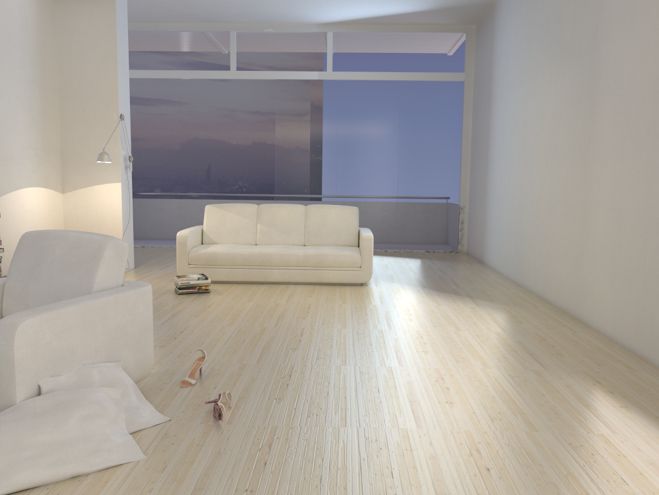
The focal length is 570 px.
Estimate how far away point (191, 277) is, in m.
5.804
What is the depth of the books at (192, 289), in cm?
583.0
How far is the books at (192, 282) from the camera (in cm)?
582.3
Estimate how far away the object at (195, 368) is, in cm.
326.3
